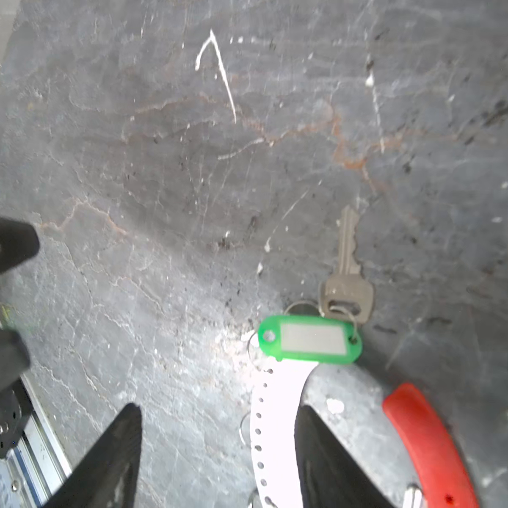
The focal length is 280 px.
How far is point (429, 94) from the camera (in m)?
0.130
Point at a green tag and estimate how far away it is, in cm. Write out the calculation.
Location: (299, 337)
Edges: (257, 334), (361, 342)
Size in the image = √((361 − 257)² + (342 − 334)²) = 104 px
Real size ≈ 4.9 cm
Depth = focal length × real size ÷ size in the image = 280 × 4.9 ÷ 104 = 13.2 cm
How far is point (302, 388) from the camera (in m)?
0.152
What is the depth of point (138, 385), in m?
0.214
